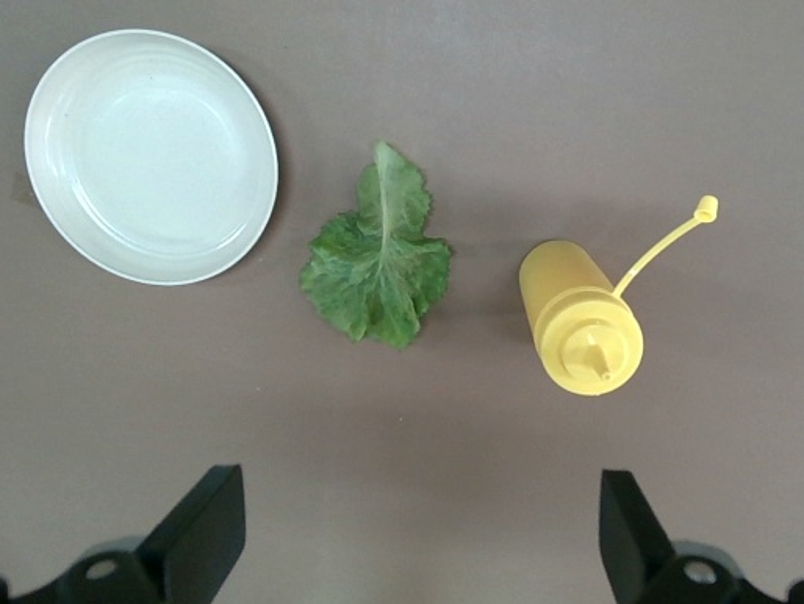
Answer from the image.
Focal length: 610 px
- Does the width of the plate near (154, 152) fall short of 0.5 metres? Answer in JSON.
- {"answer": true}
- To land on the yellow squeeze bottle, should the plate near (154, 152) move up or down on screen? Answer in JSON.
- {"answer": "down"}
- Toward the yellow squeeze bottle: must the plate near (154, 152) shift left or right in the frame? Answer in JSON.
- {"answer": "right"}
